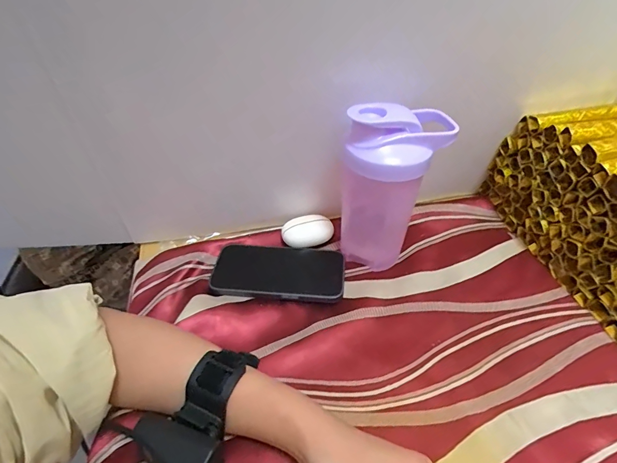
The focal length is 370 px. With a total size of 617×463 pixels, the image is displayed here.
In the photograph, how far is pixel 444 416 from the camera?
0.313m

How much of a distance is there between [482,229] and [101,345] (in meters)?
0.445

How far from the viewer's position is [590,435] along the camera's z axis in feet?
0.989

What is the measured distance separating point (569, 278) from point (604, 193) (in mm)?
101

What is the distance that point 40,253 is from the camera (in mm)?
662

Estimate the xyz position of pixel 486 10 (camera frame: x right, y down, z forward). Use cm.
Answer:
(16.5, -20.5, 34.4)

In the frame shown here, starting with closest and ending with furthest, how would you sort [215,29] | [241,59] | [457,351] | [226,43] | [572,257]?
[215,29], [226,43], [241,59], [457,351], [572,257]

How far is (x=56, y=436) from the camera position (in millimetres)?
240

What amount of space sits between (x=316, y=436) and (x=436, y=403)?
135 mm

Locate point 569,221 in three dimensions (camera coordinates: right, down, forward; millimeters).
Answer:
(284, -10, 404)

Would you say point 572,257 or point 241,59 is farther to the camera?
point 572,257

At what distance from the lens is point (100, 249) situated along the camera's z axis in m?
0.669

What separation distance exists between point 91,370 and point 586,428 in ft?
1.276

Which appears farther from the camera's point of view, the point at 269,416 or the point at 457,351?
the point at 457,351

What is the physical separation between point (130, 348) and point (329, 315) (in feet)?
0.608

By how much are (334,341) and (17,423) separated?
0.244 m

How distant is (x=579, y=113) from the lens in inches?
16.79

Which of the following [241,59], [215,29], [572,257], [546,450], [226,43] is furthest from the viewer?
[572,257]

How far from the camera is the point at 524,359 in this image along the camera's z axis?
13.91 inches

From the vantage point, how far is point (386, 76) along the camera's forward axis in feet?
1.154

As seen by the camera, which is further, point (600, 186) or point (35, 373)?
point (600, 186)

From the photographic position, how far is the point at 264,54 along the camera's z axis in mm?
266

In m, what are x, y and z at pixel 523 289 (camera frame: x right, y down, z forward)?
(0.240, 0.065, 0.416)
